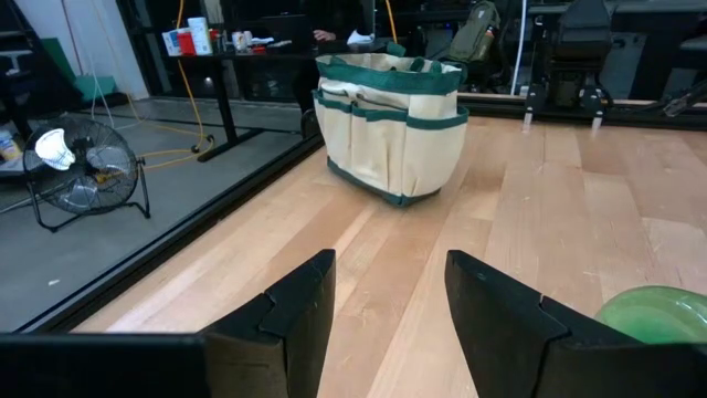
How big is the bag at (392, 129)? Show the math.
Physical size ≈ 16.5 cm
Edges: (320, 122), (464, 137)
Size in the image = √((464 - 320)² + (137 - 122)²) = 145 px
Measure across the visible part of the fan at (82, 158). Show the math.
Physical size ≈ 51.1 cm
Edges: (76, 118), (91, 213)
Size in the image = √((91 - 76)² + (213 - 118)²) = 96 px
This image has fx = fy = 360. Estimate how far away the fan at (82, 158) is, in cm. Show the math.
Depth = focal length · physical size / size in the image = 360 · 51.1 / 96 = 191.6 cm
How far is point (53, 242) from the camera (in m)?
1.82
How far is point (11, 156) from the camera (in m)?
2.19
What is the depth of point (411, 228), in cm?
36.6
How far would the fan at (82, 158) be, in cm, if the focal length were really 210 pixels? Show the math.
Depth = focal length · physical size / size in the image = 210 · 51.1 / 96 = 111.8 cm
